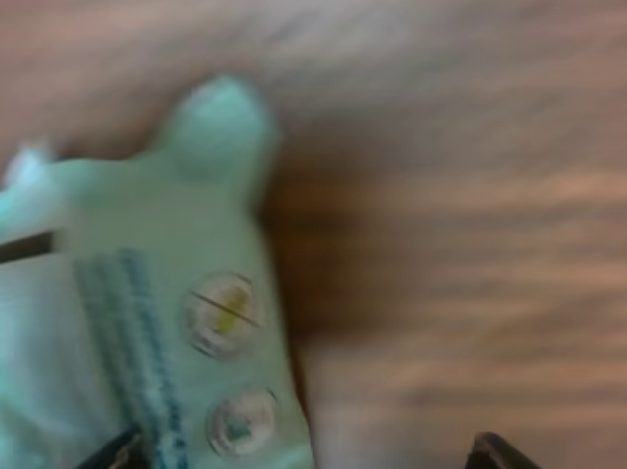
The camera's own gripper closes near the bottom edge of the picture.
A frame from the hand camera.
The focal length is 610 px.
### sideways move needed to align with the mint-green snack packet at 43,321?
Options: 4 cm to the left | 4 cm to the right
4 cm to the left

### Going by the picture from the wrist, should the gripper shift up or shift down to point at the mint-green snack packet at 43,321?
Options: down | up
up

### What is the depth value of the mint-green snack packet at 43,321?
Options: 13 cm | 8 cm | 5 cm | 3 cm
8 cm

